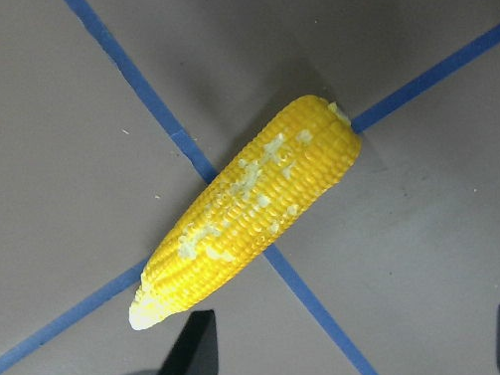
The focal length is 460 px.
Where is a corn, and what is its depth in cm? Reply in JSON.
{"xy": [307, 147], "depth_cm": 23.7}
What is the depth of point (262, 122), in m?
0.281
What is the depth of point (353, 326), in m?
0.319
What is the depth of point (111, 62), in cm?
26.8
